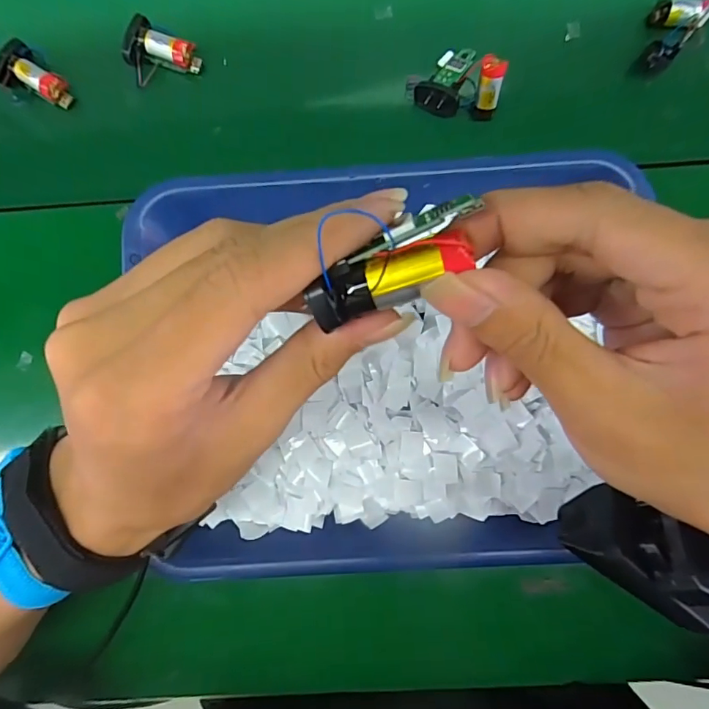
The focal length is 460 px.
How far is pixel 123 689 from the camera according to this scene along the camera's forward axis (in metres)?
0.293

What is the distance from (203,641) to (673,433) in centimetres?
31.3

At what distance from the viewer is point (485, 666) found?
1.039 feet

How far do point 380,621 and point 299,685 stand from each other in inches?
2.70

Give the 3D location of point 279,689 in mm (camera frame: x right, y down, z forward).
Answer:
(-51, 229, 314)

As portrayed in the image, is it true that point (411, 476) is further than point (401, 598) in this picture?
No

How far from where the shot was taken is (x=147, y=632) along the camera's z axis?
29.8 centimetres

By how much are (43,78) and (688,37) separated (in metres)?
0.441

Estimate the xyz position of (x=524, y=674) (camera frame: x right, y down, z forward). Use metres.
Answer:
(0.114, 0.214, 0.307)

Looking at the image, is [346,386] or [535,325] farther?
[346,386]

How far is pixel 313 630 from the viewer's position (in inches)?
13.00

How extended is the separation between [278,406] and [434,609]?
26.6 centimetres

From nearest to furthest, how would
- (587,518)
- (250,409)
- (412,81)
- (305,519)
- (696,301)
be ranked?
(696,301), (250,409), (587,518), (305,519), (412,81)

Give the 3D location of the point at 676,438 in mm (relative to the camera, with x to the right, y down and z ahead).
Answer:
(86, 22, 122)

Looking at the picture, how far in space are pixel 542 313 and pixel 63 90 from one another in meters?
0.386

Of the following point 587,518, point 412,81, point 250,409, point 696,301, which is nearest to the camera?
point 696,301

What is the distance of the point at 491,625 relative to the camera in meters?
0.320

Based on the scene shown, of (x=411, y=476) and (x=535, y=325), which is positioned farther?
(x=411, y=476)

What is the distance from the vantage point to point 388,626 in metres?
0.334

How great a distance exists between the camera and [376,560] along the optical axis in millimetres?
314

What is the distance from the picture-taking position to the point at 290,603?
0.330 m

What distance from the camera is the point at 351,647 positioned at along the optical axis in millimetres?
330

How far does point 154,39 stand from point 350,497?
13.46 inches
